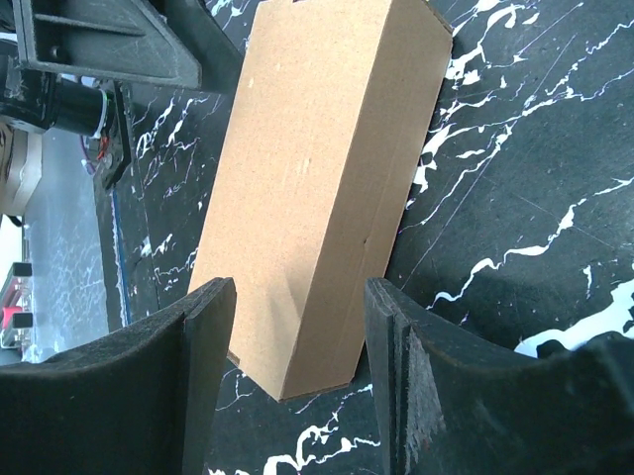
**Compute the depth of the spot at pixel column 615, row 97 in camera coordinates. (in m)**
Approximately 0.139 m.

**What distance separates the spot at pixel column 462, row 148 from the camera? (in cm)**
Approximately 17.7 cm.

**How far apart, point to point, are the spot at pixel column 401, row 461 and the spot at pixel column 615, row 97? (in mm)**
Approximately 144 mm.

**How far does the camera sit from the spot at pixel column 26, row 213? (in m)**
Approximately 0.849 m.

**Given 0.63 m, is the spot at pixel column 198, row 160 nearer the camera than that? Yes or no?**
Yes.

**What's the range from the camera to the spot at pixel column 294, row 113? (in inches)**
Approximately 7.0 in.

